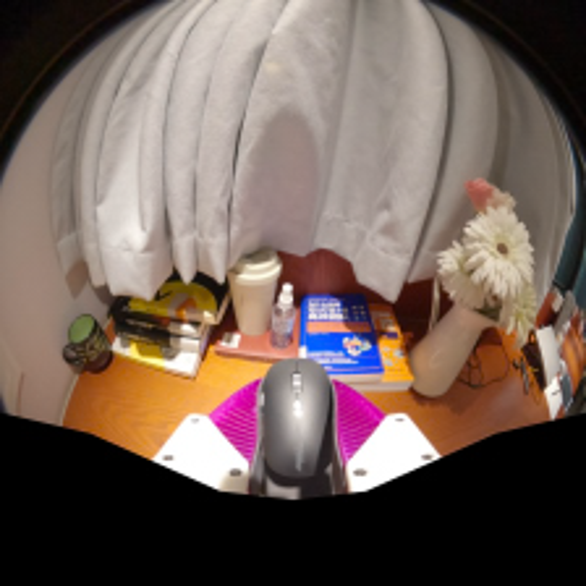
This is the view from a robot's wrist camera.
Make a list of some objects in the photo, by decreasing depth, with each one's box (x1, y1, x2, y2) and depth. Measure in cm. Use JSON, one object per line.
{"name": "blue book", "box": [298, 293, 385, 382], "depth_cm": 43.3}
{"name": "red book", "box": [215, 309, 301, 361], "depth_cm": 42.6}
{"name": "yellow book", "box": [118, 275, 230, 324], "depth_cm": 40.2}
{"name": "yellow book", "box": [353, 303, 413, 392], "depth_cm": 37.6}
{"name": "clear spray bottle", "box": [272, 283, 296, 348], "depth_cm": 37.6}
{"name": "white travel cup", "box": [228, 249, 283, 335], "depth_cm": 34.6}
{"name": "white vase", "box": [411, 303, 497, 398], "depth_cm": 32.8}
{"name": "white flower", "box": [437, 241, 484, 309], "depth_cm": 24.6}

